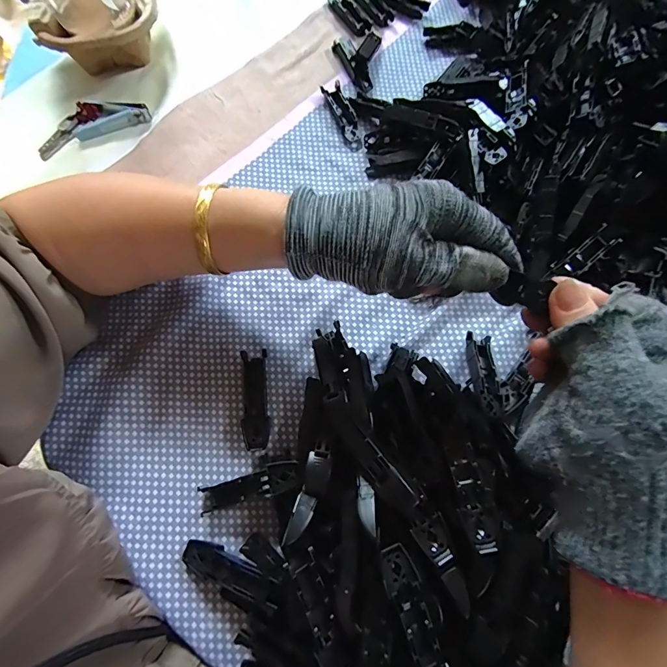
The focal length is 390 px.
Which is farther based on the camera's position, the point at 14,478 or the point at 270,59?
the point at 270,59

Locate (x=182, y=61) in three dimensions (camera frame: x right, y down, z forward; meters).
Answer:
(-0.143, -0.257, 0.365)

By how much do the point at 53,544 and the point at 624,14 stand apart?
508 mm

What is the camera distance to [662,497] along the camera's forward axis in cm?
15.0

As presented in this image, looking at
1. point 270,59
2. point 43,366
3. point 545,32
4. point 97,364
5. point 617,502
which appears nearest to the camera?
point 617,502

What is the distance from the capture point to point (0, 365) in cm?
19.8

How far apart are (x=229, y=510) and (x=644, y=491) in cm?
22.3

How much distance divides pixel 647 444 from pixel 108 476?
29.8 cm

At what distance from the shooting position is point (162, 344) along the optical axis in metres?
0.281

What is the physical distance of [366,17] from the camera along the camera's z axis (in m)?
0.380

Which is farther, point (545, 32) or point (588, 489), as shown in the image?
point (545, 32)

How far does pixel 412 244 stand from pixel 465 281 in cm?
3.7

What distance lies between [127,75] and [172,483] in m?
0.376

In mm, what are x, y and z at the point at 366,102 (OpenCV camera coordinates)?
(30, -209, 350)

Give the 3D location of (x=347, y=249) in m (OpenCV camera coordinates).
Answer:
(0.007, -0.040, 0.186)

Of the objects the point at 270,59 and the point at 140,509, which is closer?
the point at 140,509

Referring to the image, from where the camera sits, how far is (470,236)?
0.197m

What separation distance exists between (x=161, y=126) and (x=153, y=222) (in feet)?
0.575

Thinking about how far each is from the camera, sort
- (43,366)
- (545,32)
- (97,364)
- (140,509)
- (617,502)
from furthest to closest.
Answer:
(545,32) > (97,364) > (140,509) > (43,366) > (617,502)

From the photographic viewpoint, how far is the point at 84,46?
328mm

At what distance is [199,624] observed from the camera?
23.5cm

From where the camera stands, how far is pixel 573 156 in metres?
0.295

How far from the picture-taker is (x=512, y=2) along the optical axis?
37.5cm
